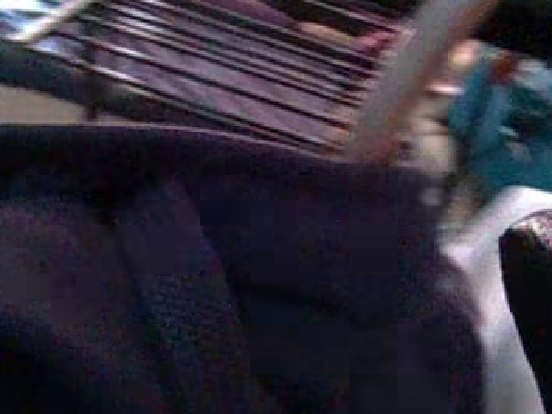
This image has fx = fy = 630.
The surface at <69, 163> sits 80 millimetres from the camera.
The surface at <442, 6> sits 99 millimetres from the camera.
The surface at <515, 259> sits 90 millimetres from the camera.
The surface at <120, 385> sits 63 millimetres from the camera.
